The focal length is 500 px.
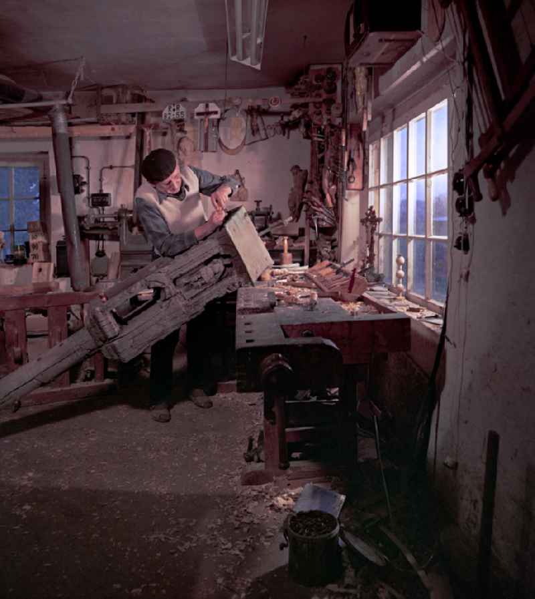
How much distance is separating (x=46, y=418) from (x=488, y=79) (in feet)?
13.3

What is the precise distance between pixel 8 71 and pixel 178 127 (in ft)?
7.97

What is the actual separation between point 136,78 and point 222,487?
6.44 m

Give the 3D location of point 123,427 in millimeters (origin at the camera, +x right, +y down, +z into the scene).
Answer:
(-1168, 1036, 4094)

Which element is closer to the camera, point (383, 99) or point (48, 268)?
point (383, 99)

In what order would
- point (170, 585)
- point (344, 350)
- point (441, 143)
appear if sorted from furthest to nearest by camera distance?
point (441, 143) > point (344, 350) > point (170, 585)

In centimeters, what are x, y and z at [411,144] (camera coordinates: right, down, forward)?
(111, -120, 390)

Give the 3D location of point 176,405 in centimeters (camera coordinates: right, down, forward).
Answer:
(-84, 97, 462)

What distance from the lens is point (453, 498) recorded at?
2.35 meters

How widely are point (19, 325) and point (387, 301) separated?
3.28m

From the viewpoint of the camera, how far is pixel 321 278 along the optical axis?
459 centimetres

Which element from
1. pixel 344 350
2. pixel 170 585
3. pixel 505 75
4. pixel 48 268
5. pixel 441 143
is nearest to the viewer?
pixel 505 75

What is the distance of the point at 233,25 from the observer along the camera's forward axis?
5266mm

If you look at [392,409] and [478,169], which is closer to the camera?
[478,169]

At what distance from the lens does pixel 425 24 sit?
3055mm

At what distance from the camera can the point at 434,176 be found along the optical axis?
3439 millimetres

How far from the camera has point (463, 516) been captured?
2.25 metres

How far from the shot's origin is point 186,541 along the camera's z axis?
8.29 ft

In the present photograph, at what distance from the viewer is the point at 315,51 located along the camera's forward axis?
6.49 metres

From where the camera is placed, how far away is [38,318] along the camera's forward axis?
7.61 m

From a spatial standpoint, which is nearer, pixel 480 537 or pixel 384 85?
pixel 480 537

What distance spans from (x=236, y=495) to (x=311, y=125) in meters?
5.24

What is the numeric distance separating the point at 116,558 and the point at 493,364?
1.93m
